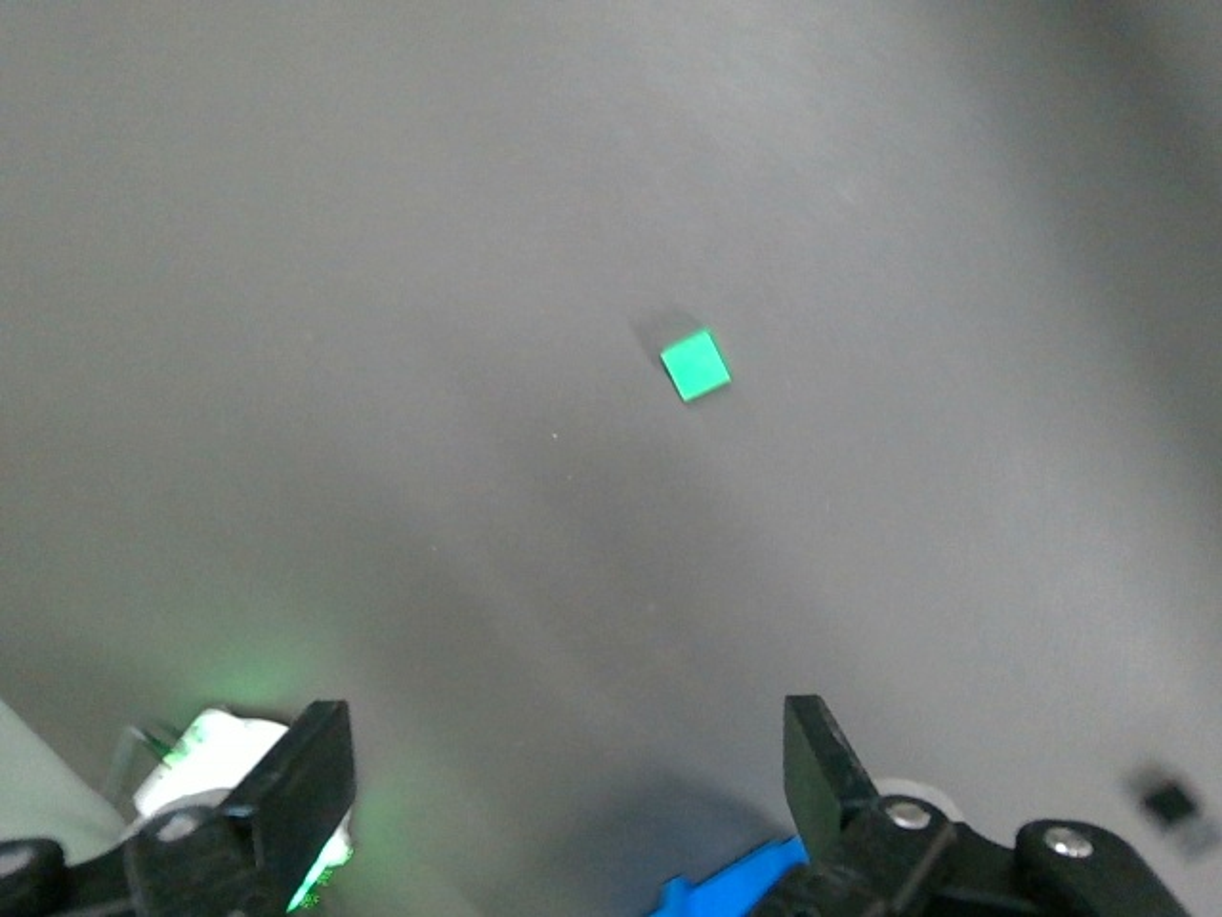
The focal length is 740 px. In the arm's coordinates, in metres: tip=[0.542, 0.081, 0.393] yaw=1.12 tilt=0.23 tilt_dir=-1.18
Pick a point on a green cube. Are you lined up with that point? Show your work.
Green cube: pixel (695, 363)
Spot straight below the gripper: (686, 410)
Offset right in the image ≈ 0.007 m
Offset up in the image ≈ 0.036 m
Image right, in the arm's axes = (cos(yaw), sin(yaw)) = (cos(1.12), sin(1.12)) = (0.436, 0.900)
Image up, in the arm's axes = (-sin(yaw), cos(yaw)) = (-0.900, 0.436)
Move = offset right × image right + offset up × image up = 0.007 × (0.436, 0.900) + 0.036 × (-0.900, 0.436) = (-0.029, 0.022) m
Target = tip + move = (0.542, 0.081) + (-0.029, 0.022) = (0.513, 0.103) m
Length of the move = √((-0.029)² + 0.022²) = 0.036 m
Lined up (within 0.02 m)? 0.036 ≥ 0.02, so no
